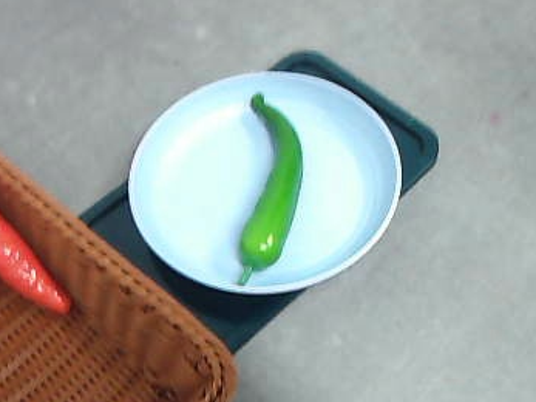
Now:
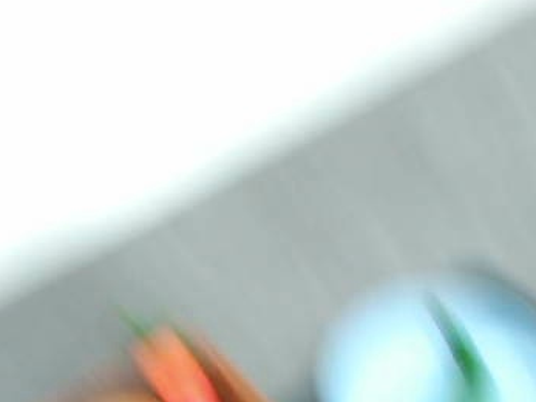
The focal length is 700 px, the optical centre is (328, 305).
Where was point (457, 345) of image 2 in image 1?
[275, 129]
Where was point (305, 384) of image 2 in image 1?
[109, 184]
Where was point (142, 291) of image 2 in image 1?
out of view
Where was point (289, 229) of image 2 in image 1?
[75, 7]
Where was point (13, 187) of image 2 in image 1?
out of view
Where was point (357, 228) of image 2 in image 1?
[157, 1]
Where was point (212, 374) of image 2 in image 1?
out of view
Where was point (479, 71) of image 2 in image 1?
out of view
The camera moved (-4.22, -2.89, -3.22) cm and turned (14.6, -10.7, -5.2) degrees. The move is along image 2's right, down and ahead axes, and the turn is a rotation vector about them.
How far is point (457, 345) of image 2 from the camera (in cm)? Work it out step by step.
Same point in image 1: (275, 129)
Lens distortion: small
Corrected for the turn = (275, 129) rotated by (-14.6, 10.7, 5.2) degrees = (414, 313)
Parallax in x = 414 - 457 = -43 px
Pixels from centre = 414 - 328 = 86 px
Depth = (focal length * move right - pixels from centre * move ahead) / parallax = (700 * (-4.22) - 86 * (-3.22)) / (-43) = (-2954 - (-276.92)) / (-43) = -2677.08 / (-43) = 62.3 cm
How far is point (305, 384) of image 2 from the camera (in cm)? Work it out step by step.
Same point in image 1: (109, 184)
Lens distortion: small
Corrected for the turn = (109, 184) rotated by (-14.6, 10.7, 5.2) degrees = (252, 353)
Parallax in x = 252 - 305 = -53 px
Pixels from centre = 252 - 328 = -76 px
Depth = (focal length * move right - pixels from centre * move ahead) / parallax = (700 * (-4.22) - (-76) * (-3.22)) / (-53) = (-2954 - 244.72) / (-53) = -3198.72 / (-53) = 60.4 cm
